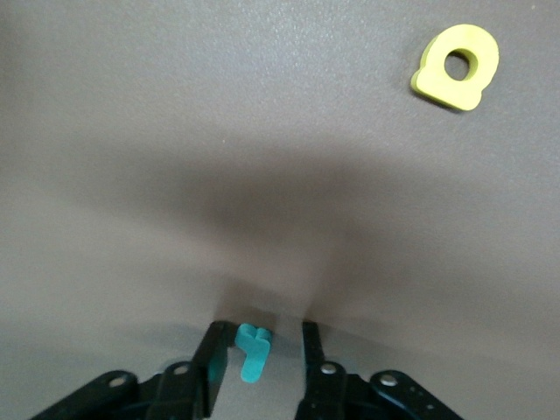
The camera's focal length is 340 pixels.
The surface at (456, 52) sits twelve centimetres from the camera.
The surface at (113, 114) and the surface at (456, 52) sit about thirteen centimetres from each other.
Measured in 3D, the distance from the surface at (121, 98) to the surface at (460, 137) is thirteen centimetres.
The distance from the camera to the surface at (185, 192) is fourteen centimetres.
